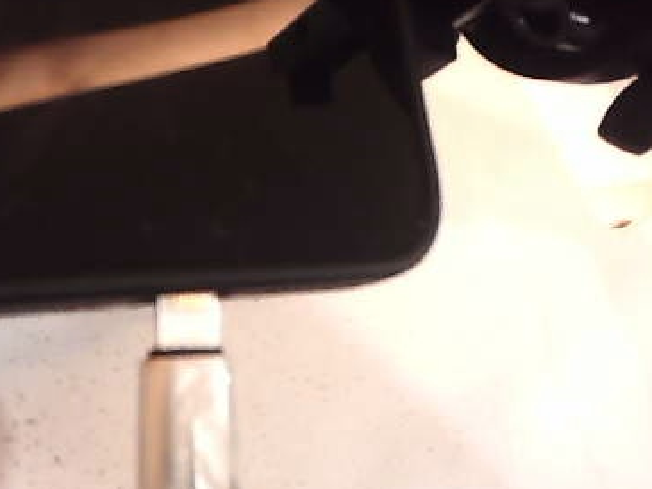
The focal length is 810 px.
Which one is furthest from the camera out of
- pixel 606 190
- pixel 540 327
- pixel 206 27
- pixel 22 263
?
pixel 606 190

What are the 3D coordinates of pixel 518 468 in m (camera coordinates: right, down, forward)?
(0.074, 0.086, 0.317)

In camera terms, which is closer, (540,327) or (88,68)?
(88,68)

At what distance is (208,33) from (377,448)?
7.34 inches

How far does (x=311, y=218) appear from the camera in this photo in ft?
0.324

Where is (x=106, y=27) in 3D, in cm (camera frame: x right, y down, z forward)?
(-2.5, -2.5, 9.1)

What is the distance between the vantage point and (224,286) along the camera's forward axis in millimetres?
90

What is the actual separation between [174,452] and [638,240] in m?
0.562

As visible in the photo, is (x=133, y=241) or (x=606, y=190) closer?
(x=133, y=241)

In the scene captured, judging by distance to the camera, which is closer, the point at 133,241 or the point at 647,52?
the point at 133,241

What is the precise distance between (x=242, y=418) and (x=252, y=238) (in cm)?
13.8

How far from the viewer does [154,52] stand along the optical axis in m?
0.094

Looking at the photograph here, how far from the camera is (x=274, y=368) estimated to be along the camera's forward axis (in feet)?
0.788

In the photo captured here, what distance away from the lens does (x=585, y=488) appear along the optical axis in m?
0.349

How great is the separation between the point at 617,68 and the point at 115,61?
105 millimetres

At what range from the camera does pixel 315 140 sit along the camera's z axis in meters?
0.103

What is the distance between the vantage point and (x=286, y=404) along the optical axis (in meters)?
0.237

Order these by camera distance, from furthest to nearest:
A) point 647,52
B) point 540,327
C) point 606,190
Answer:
point 606,190 → point 540,327 → point 647,52

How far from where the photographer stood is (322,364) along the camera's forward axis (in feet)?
0.847

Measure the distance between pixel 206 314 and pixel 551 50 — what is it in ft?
0.330

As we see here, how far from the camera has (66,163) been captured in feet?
0.272

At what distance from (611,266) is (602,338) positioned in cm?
8.4

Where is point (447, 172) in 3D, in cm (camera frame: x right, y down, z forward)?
(6.0, -3.6, 40.5)
